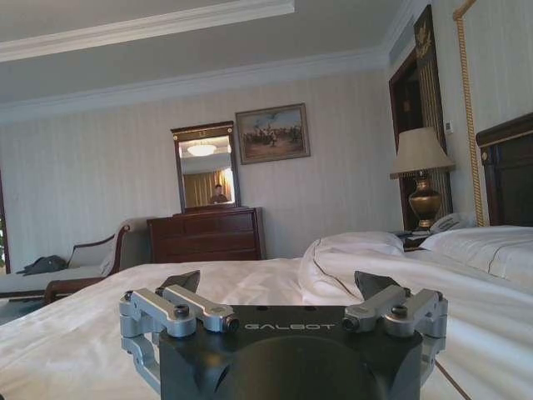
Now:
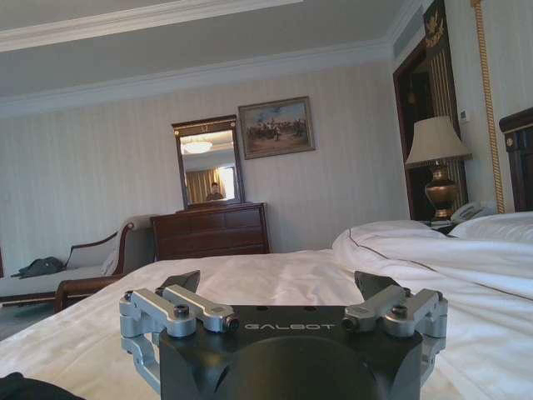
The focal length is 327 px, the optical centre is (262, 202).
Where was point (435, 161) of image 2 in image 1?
[419, 172]
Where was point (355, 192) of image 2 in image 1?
[349, 198]
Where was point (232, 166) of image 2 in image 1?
[230, 170]
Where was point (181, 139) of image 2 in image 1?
[180, 144]
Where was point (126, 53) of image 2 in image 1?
[126, 61]
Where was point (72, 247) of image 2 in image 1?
[75, 247]
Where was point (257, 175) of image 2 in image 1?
[253, 180]
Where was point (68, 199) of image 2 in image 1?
[72, 200]
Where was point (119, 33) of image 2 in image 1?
[118, 43]
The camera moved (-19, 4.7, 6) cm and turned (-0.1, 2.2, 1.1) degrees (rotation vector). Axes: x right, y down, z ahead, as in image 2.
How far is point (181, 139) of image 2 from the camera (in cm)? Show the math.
Match in image 1: (180, 144)
Lens distortion: small
Without the rotation = (180, 144) rotated by (0.1, -2.2, -1.1) degrees = (165, 145)
Shift in x = 165 - 181 = -16 px
Pixels from centre = 165 - 262 = -97 px
Depth = (focal length · move right - pixels from centre · move ahead) / shift = (327 · (-19) - (-97) · 6) / (-16) = (-6213 - (-582)) / (-16) = -5631 / (-16) = 351.9 cm
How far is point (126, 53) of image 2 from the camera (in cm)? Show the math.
Match in image 1: (126, 61)
Lens distortion: small
Without the rotation = (126, 61) rotated by (0.1, -2.2, -1.1) degrees = (108, 61)
Shift in x = 108 - 126 = -18 px
Pixels from centre = 108 - 262 = -154 px
Depth = (focal length · move right - pixels from centre · move ahead) / shift = (327 · (-19) - (-154) · 6) / (-18) = (-6213 - (-924)) / (-18) = -5289 / (-18) = 293.8 cm
